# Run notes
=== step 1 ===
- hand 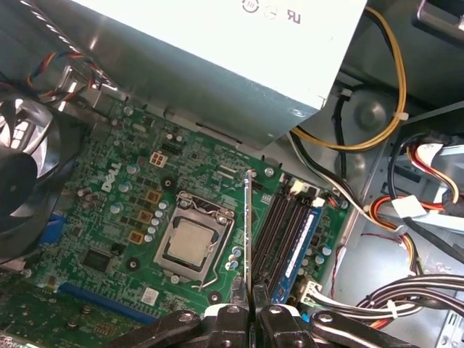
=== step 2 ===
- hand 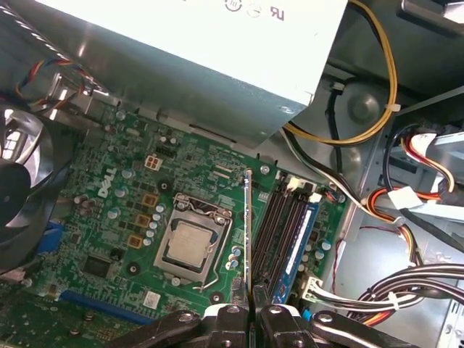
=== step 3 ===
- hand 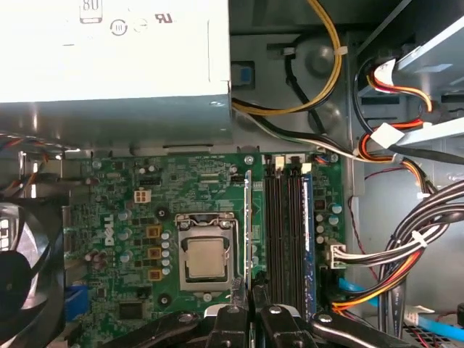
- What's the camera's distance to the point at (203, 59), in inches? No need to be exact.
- approx. 4 inches
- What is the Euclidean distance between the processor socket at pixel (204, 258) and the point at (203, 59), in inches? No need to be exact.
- approx. 7 inches
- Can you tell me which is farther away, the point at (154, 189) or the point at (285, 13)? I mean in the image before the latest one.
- the point at (154, 189)
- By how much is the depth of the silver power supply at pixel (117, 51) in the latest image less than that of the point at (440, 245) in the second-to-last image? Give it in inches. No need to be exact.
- 4 inches
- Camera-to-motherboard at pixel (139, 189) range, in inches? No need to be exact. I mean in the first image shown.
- approx. 10 inches
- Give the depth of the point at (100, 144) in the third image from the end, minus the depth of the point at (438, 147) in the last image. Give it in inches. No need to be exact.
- 2 inches
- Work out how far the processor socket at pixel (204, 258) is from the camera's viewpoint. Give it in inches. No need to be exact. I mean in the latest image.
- approx. 10 inches
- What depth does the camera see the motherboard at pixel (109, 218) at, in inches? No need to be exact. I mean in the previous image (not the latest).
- approx. 10 inches
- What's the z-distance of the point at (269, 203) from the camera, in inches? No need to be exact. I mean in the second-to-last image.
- approx. 10 inches
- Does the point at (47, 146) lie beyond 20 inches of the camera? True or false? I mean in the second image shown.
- false
